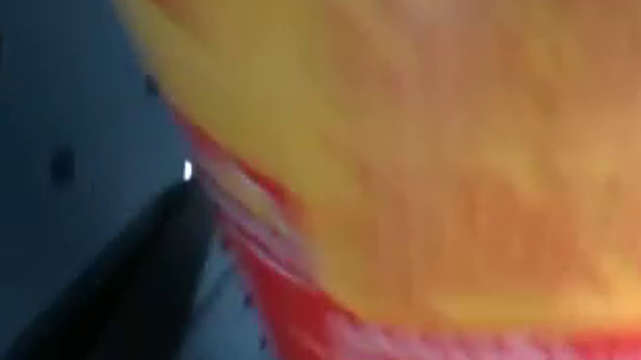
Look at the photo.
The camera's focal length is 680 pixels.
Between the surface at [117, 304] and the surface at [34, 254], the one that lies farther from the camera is the surface at [34, 254].
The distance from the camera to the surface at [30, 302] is 12cm.
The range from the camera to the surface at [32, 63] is 11cm.
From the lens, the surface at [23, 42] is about 11cm away.
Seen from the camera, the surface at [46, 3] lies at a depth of 11cm.
